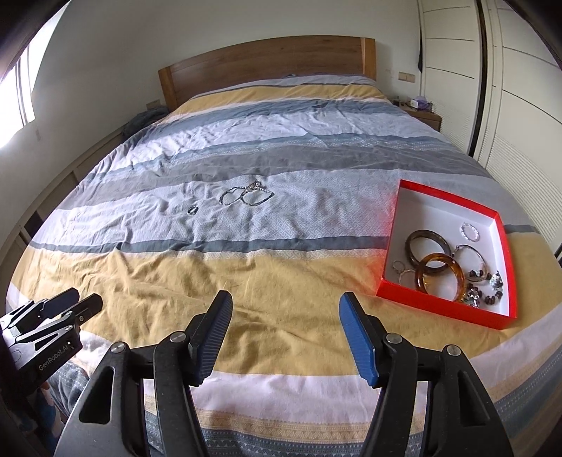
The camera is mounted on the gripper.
Question: Order the spot at pixel (275, 338) and the spot at pixel (296, 238) by distance to the camera: which is closest? Tell me briefly.
Answer: The spot at pixel (275, 338) is closest.

Question: What's the front-to-back distance from the red box near (446, 309) to the spot at pixel (157, 226), relative to the camera? Measure in centimeters. Roughly is fine. Tell me briefly.
Answer: 17 cm more distance.

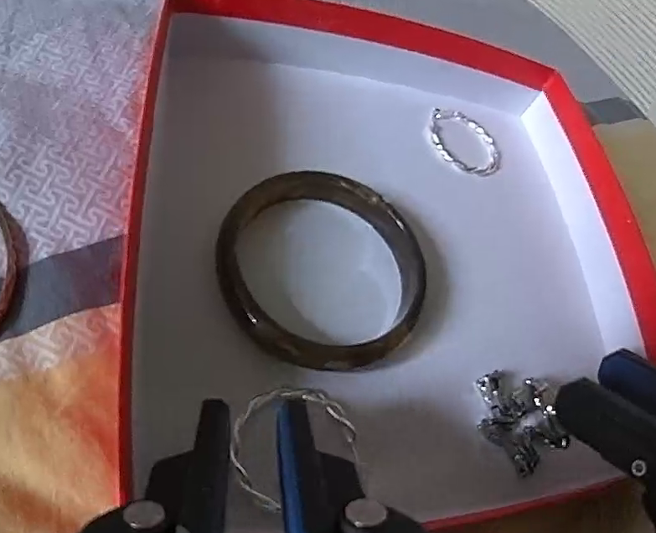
Question: Order the spot at pixel (463, 272) and the silver watch near (516, 425) by distance to the camera: which is closest? Tell me briefly.
Answer: The silver watch near (516, 425) is closest.

Question: What's the front-to-back distance from the spot at pixel (136, 241) to the spot at pixel (305, 351), relative to the camera? Measure in centimeters. Roughly is fine. Tell me briefly.
Answer: 2 cm more distance.

